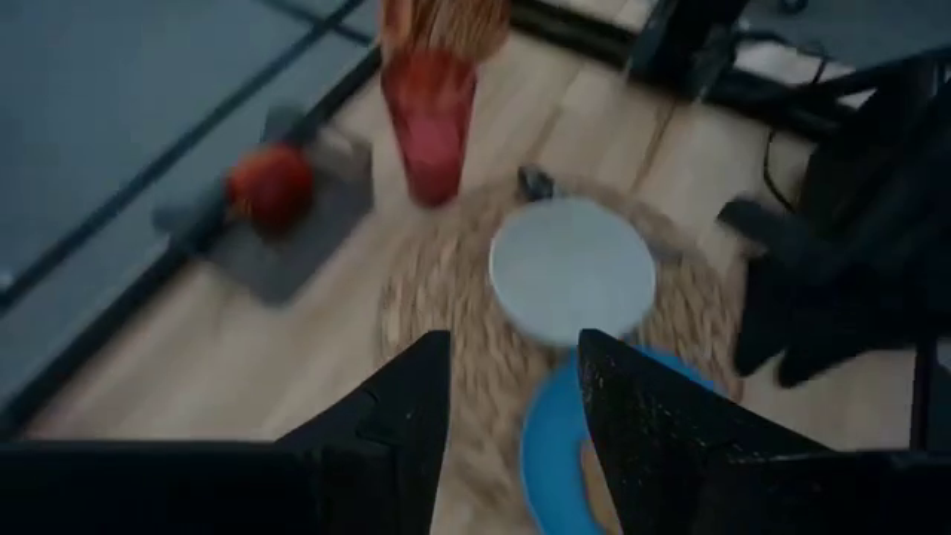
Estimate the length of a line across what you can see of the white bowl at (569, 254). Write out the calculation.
Real size ≈ 15.1 cm
Edge pixels: (494, 288), (650, 252)
Apparent size = √((650 - 494)² + (288 - 252)²) = 160 px
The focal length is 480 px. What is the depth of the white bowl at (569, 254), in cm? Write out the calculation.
Distance from the camera = focal length · real size / apparent size = 480 · 15.1 / 160 = 45.3 cm
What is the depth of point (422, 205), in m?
0.565
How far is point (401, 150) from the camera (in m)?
0.501
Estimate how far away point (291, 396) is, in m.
0.450
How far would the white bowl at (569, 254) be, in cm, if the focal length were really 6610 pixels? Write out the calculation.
Distance from the camera = focal length · real size / apparent size = 6610 · 15.1 / 160 = 623.8 cm
